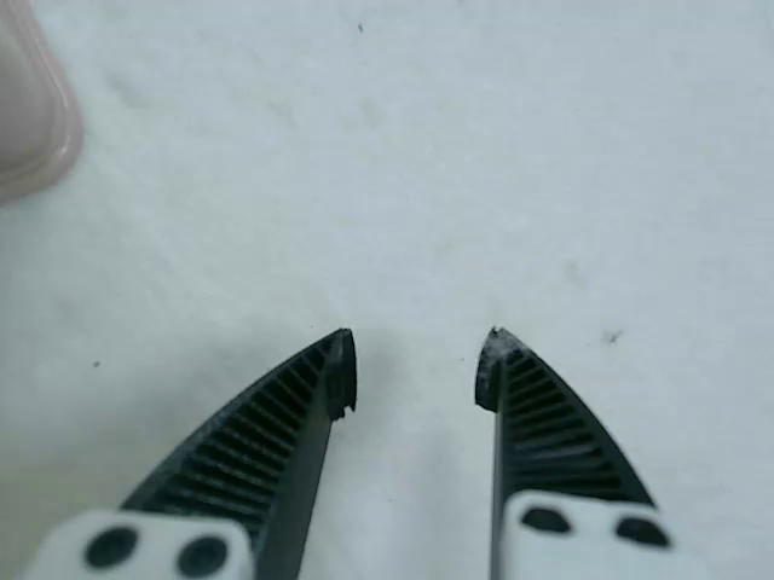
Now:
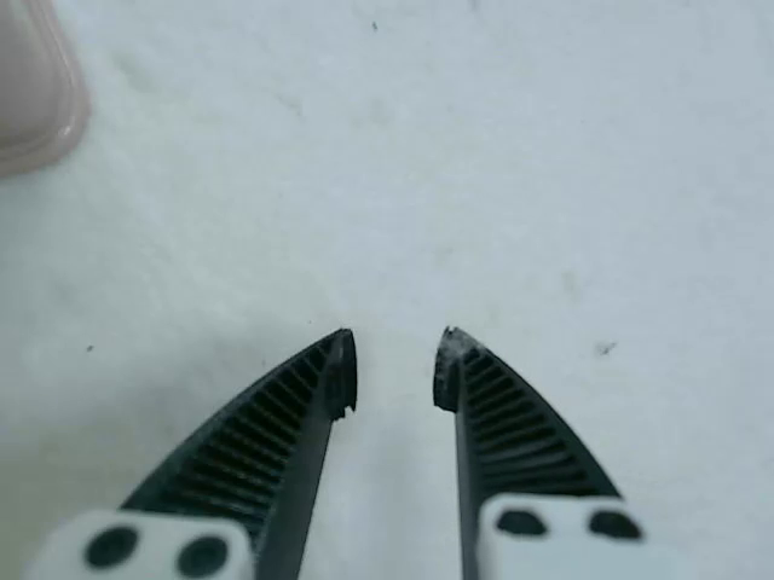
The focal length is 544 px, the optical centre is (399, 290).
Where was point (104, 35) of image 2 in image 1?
[94, 56]
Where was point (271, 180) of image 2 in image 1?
[265, 187]
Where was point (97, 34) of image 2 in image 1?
[87, 55]
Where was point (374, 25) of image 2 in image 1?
[359, 27]
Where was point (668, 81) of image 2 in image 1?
[661, 63]
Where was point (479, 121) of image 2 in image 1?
[470, 115]
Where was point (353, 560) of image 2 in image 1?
[367, 561]
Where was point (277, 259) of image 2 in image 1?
[275, 264]
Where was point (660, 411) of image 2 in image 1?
[674, 397]
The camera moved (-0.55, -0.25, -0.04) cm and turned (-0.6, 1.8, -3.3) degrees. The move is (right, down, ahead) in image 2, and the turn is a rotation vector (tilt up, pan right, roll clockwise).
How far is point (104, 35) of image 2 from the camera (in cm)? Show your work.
Match in image 1: (94, 56)
Lens distortion: small
Corrected for the turn = (94, 56) rotated by (0.6, -1.8, 3.3) degrees = (84, 27)
Disparity in x = 84 - 104 = -20 px
Pixels from centre = 84 - 399 = -315 px
Depth = (focal length · move right - pixels from centre · move ahead) / disparity = (544 · (-0.55) - (-315) · (-0.04)) / (-20) = (-299.2 - 12.6) / (-20) = -311.8 / (-20) = 15.6 cm
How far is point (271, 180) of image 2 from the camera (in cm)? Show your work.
Match in image 1: (265, 187)
Lens distortion: small
Corrected for the turn = (265, 187) rotated by (0.6, -1.8, 3.3) degrees = (253, 172)
Disparity in x = 253 - 271 = -18 px
Pixels from centre = 253 - 399 = -146 px
Depth = (focal length · move right - pixels from centre · move ahead) / disparity = (544 · (-0.55) - (-146) · (-0.04)) / (-18) = (-299.2 - 5.84) / (-18) = -305.04 / (-18) = 16.9 cm
